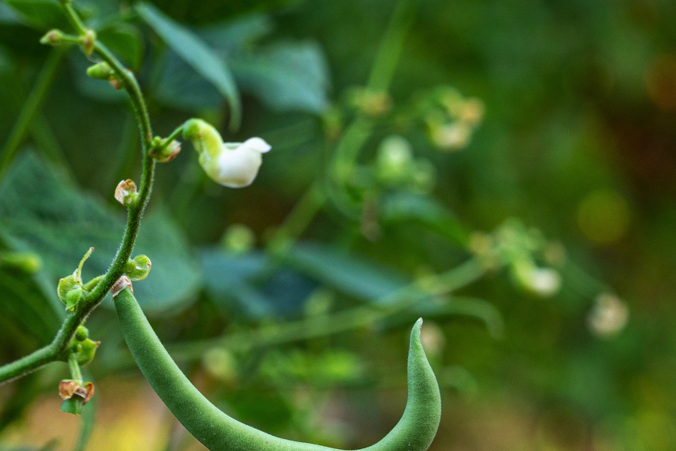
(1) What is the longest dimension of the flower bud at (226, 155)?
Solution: Around 2.1 centimetres long.
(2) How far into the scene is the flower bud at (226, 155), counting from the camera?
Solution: It's roughly 40.8 centimetres from the lens.
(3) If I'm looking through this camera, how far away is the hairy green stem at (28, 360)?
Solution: Estimated at 38.4 centimetres.
